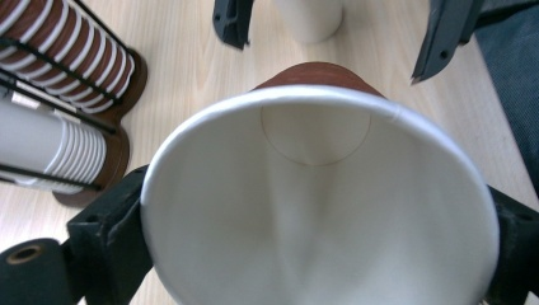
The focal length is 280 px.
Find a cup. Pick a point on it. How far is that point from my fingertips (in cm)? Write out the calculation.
Where the fingertips would meet: pixel (292, 170), depth ≈ 11.4 cm
Cup: pixel (317, 200), depth ≈ 13.3 cm
Forward = object depth − fingertip depth = 13.3 − 11.4 = 1.9 cm
Right of the fingertips ≈ 1.3 cm
Down from the fingertips ≈ 1.5 cm
Distance = √(forward² + right² + down²) = √(1.9² + 1.3² + 1.5²) = 2.7 cm
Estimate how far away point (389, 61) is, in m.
0.239
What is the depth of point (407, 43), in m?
0.239
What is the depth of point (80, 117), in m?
0.273
